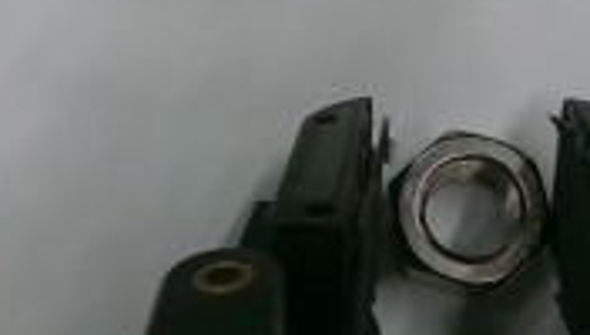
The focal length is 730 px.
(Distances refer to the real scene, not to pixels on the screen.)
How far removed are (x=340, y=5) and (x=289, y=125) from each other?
2.2cm

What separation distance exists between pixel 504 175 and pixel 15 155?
0.076 m

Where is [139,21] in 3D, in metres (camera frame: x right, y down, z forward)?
(-0.025, -0.024, 0.124)

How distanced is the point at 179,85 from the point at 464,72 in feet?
0.150

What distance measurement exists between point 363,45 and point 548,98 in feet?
0.102

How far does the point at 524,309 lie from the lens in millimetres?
104

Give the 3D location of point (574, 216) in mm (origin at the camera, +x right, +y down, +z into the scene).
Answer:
(34, 6, 84)

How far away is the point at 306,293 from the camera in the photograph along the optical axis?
73 mm

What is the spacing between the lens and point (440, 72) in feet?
0.378

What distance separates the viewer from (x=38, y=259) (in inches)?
4.56

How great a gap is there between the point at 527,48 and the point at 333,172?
52mm

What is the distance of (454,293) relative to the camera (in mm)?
103

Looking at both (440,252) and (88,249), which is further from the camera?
(88,249)

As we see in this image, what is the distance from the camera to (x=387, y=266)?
10.8cm

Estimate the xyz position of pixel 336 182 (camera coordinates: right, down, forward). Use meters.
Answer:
(0.005, 0.002, 0.077)

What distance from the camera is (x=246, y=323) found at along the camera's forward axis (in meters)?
0.064

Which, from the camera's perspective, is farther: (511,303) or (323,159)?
(511,303)

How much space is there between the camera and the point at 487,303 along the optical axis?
10.5 centimetres

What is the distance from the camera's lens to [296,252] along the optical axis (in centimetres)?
7.2
